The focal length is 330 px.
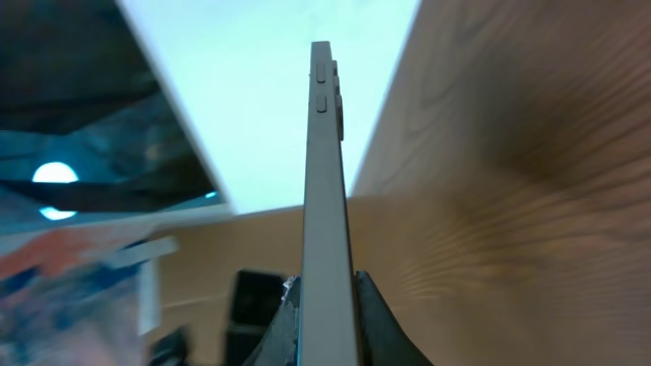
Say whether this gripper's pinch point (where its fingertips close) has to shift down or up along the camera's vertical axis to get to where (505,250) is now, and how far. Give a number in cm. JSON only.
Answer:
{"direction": "down", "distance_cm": 3.4}

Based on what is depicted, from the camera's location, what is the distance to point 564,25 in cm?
23.3

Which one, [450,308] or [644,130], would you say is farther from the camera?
[450,308]

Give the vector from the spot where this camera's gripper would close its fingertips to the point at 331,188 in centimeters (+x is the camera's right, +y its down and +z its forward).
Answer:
(0.3, -3.3, -0.5)

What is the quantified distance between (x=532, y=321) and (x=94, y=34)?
0.614 meters

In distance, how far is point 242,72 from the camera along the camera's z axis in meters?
0.480

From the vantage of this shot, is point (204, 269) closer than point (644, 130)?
No

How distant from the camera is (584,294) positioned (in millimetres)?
246

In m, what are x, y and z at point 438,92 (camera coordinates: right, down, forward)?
(0.146, -0.112, 0.412)

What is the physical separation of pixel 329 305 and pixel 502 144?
304 millimetres

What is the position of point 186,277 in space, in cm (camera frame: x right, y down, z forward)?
(-36.0, 25.3, 87.2)

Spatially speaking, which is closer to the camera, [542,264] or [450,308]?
[542,264]

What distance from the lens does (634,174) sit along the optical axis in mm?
201

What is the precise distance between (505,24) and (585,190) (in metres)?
0.157

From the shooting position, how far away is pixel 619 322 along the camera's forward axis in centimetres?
22.2

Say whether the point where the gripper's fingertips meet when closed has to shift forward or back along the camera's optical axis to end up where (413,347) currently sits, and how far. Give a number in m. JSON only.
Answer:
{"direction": "back", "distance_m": 0.037}

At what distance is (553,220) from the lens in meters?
0.265

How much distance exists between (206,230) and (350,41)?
69.6cm

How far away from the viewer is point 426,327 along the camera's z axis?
0.553 metres

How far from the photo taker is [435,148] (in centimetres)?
43.8

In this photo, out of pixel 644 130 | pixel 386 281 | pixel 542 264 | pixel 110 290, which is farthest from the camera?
pixel 110 290

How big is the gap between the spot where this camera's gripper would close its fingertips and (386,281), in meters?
0.692

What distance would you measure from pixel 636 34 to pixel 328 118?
207 mm

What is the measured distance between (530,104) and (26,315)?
41.98 inches

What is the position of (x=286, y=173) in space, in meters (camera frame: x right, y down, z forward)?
(-0.088, -0.020, 0.807)

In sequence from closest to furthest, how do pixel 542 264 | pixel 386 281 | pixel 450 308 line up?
1. pixel 542 264
2. pixel 450 308
3. pixel 386 281

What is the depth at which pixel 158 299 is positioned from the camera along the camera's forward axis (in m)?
0.833
